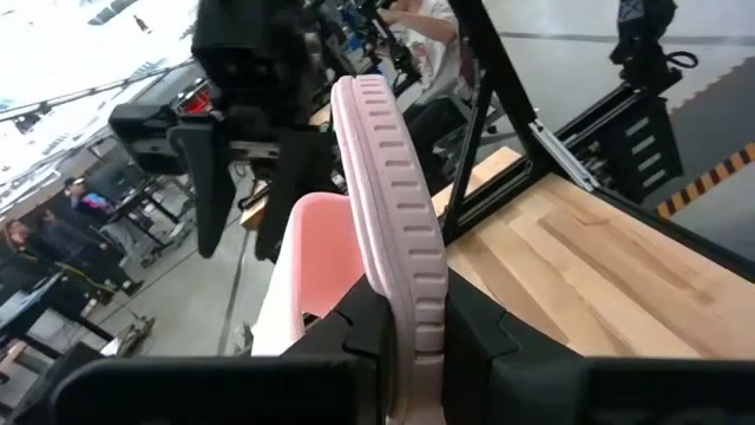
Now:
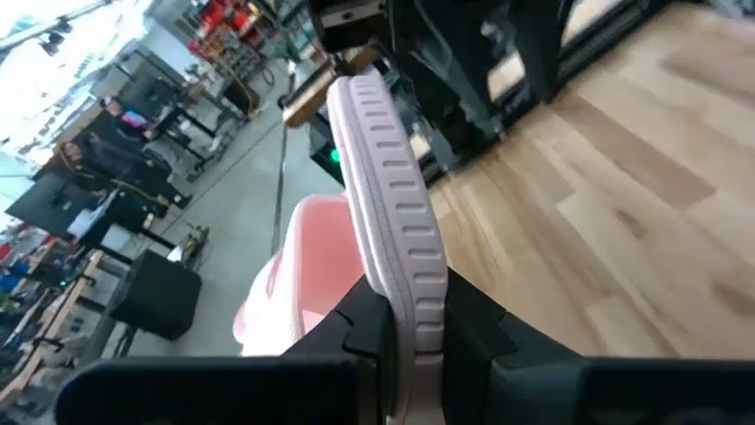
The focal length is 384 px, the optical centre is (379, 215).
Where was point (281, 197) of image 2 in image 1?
[236, 290]
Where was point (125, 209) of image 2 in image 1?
[64, 295]
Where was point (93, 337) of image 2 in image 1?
out of view
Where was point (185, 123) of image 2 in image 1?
[149, 206]
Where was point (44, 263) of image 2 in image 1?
out of view
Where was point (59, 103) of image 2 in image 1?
[19, 178]
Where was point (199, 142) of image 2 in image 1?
[161, 226]
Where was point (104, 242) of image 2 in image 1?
[32, 330]
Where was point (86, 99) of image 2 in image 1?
[49, 175]
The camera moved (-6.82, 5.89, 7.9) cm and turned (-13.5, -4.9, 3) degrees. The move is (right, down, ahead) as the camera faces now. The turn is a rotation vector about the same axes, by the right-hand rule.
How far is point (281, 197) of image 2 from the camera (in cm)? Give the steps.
Same point in image 1: (236, 290)
Lens distortion: small
Without the rotation = (236, 290) rotated by (13.5, 4.9, -3) degrees = (276, 204)
Parallax in y = 204 - 197 = 7 px, too small to triangulate
Depth by eye ≈ 341.4 cm
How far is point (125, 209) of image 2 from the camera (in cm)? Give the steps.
Same point in image 1: (64, 295)
Lens distortion: small
Without the rotation = (64, 295) rotated by (13.5, 4.9, -3) degrees = (124, 215)
Parallax in y = 215 - 209 = 6 px, too small to triangulate
Depth by eye ≈ 374.6 cm
